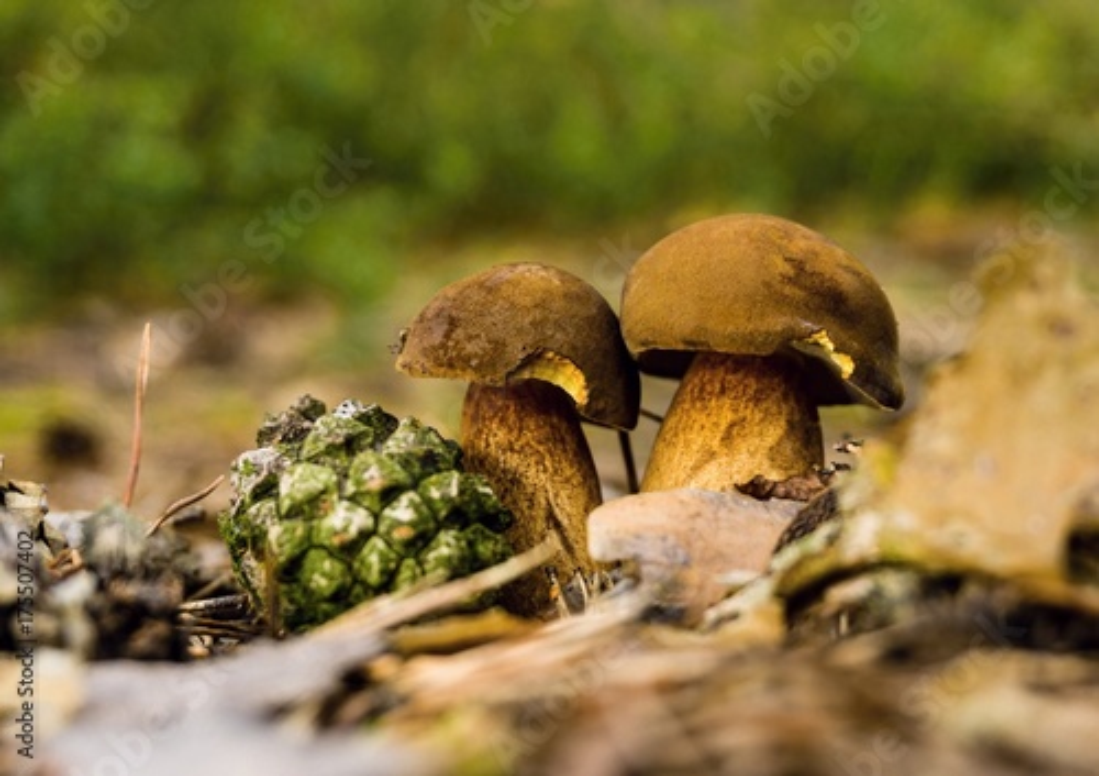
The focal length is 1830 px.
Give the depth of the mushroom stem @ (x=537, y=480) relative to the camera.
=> The mushroom stem @ (x=537, y=480) appears at a camera distance of 14.0 inches.
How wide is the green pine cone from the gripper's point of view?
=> The breadth of the green pine cone is about 1.8 inches.
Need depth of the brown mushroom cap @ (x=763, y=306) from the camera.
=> Looking through the camera, the brown mushroom cap @ (x=763, y=306) is about 12.9 inches away.
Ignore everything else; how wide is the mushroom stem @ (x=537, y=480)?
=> The physical width of the mushroom stem @ (x=537, y=480) comes out to 0.8 inches.
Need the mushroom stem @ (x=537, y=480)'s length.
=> The estimate for the length of the mushroom stem @ (x=537, y=480) is 1.8 inches.
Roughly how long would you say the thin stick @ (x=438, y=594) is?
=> The physical length of the thin stick @ (x=438, y=594) comes to roughly 1.5 inches.
